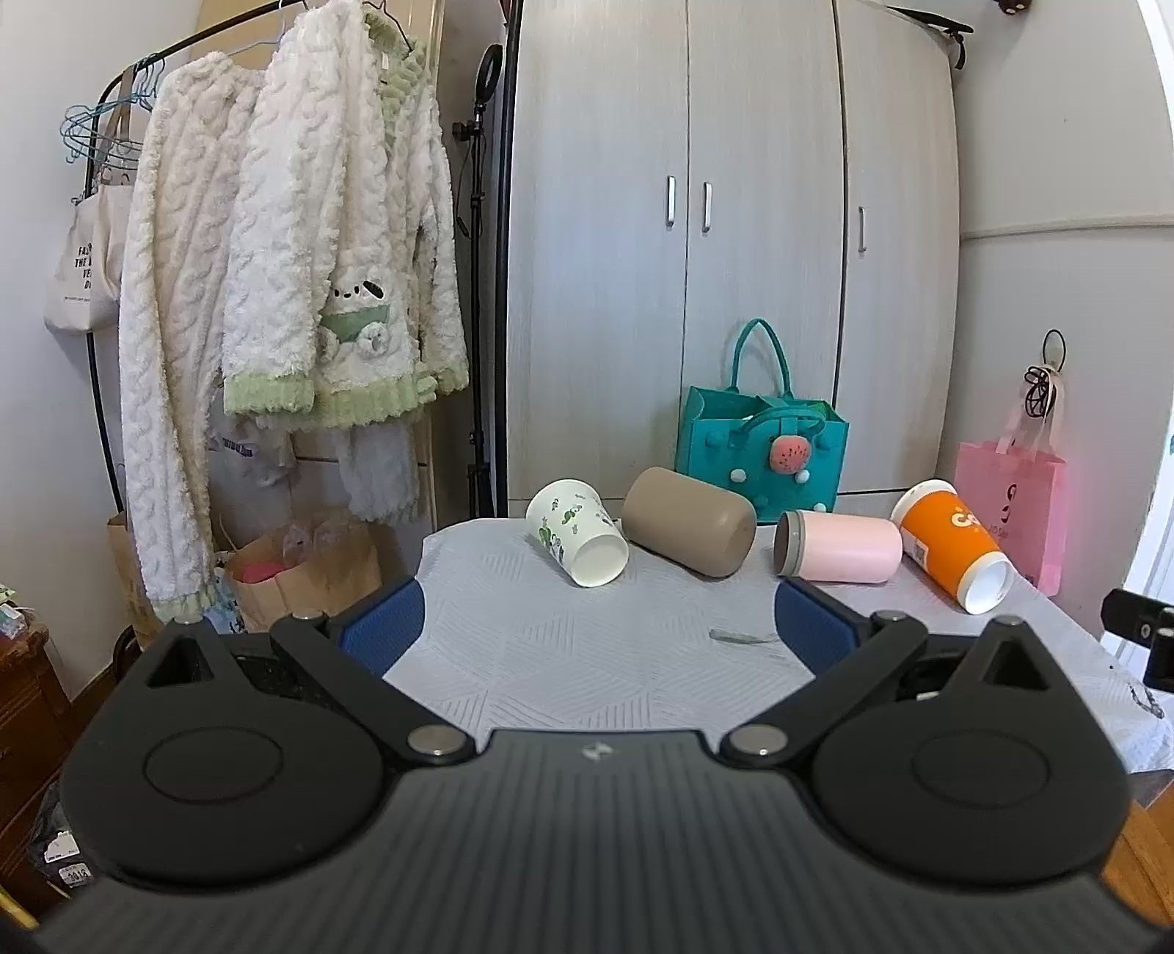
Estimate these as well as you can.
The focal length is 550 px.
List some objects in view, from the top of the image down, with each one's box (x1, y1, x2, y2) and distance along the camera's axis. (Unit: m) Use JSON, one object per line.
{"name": "white wardrobe", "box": [505, 0, 959, 515], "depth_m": 0.943}
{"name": "teal felt handbag", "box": [675, 318, 848, 523], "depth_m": 0.870}
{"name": "pink gift bag", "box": [953, 365, 1068, 597], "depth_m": 0.824}
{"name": "brown cylindrical container", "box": [621, 467, 756, 578], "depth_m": 0.449}
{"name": "white paper cup", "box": [526, 478, 629, 587], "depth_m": 0.449}
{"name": "orange paper cup", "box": [892, 479, 1014, 615], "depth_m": 0.435}
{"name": "pink cylindrical container", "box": [774, 511, 903, 583], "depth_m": 0.432}
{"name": "brown paper bag", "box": [226, 522, 382, 633], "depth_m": 0.924}

